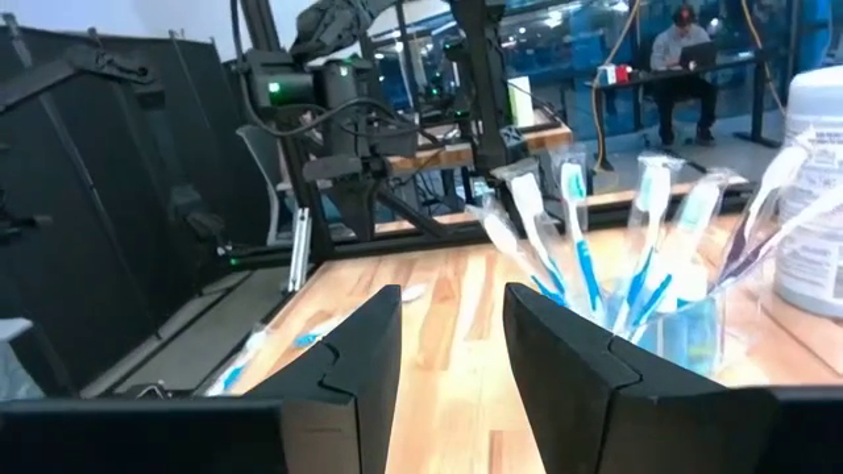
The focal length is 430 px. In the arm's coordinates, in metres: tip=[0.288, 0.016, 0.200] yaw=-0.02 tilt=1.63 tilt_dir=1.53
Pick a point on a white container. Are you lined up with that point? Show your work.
White container: at (809, 267)
Where the gripper would land if lowered vertically: below the picture
Gap right in the picture ≈ 0.321 m
Gap up in the picture ≈ 0.265 m
Picture right, in the arm's axes = (cos(yaw), sin(yaw)) = (cos(-0.02), sin(-0.02)) = (1.000, -0.020)
Picture up, in the arm's axes = (-sin(yaw), cos(yaw)) = (0.020, 1.000)
Move = gap right · picture right + gap up · picture up = 0.321 · (1.000, -0.020) + 0.265 · (0.020, 1.000) = (0.326, 0.259) m
Goal = tip + move = (0.288, 0.016) + (0.326, 0.259) = (0.614, 0.275) m
Distance to move = √(0.326² + 0.259²) = 0.416 m
Lined up (within 0.02 m)? 0.416 ≥ 0.02, so no
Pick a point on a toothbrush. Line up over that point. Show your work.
Toothbrush: at (572, 170)
Where the gripper would land if lowered vertically: below the picture
Gap right in the picture ≈ 0.111 m
Gap up in the picture ≈ 0.248 m
Picture right, in the arm's axes = (cos(yaw), sin(yaw)) = (cos(-0.02), sin(-0.02)) = (1.000, -0.020)
Picture up, in the arm's axes = (-sin(yaw), cos(yaw)) = (0.020, 1.000)
Move = gap right · picture right + gap up · picture up = 0.111 · (1.000, -0.020) + 0.248 · (0.020, 1.000) = (0.116, 0.246) m
Goal = tip + move = (0.288, 0.016) + (0.116, 0.246) = (0.404, 0.262) m
Distance to move = √(0.116² + 0.246²) = 0.272 m
Lined up before the move (within 0.02 m)? 0.272 ≥ 0.02, so no
